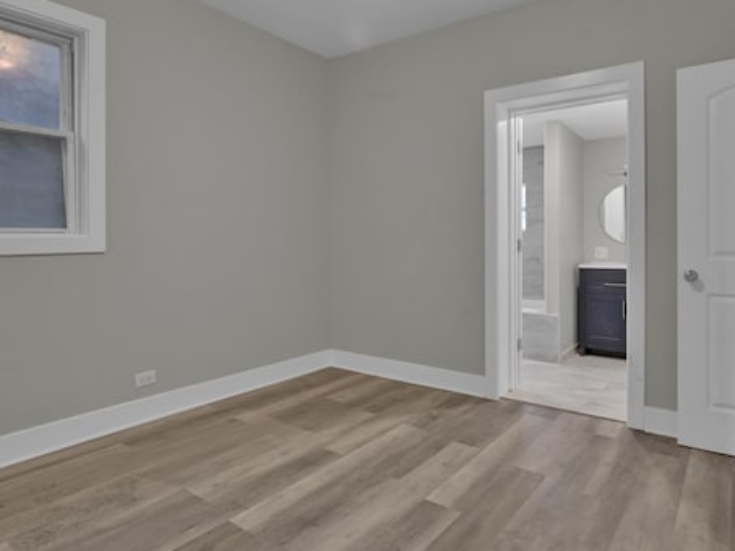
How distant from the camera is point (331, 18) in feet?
11.6

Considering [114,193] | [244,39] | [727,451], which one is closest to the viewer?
[727,451]

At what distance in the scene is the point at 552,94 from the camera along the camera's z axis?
3.12 m

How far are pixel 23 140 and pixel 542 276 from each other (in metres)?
4.92

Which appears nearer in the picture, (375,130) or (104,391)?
(104,391)

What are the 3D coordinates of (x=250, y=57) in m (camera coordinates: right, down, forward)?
(-0.86, -1.63, 3.69)

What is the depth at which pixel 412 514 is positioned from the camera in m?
2.06

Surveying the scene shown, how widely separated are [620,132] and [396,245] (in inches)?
132

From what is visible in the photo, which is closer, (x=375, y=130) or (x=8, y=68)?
(x=8, y=68)

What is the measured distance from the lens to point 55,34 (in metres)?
2.76

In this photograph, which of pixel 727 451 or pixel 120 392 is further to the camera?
pixel 120 392

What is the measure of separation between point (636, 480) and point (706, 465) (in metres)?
0.44

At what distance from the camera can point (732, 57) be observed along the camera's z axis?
245 centimetres

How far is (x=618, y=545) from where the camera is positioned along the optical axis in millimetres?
1798

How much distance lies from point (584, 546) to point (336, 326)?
2.89 meters

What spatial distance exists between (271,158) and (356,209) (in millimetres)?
819

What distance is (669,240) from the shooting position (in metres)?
2.69

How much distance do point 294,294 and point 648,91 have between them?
9.57 feet

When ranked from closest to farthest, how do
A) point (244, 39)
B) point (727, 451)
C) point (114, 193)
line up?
point (727, 451)
point (114, 193)
point (244, 39)

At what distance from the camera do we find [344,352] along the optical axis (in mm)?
4369

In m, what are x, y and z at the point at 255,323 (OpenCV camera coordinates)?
(-0.84, 0.36, 3.84)

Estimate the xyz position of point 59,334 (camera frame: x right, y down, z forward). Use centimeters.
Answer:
(-166, 31, 281)

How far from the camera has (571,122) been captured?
5.05m
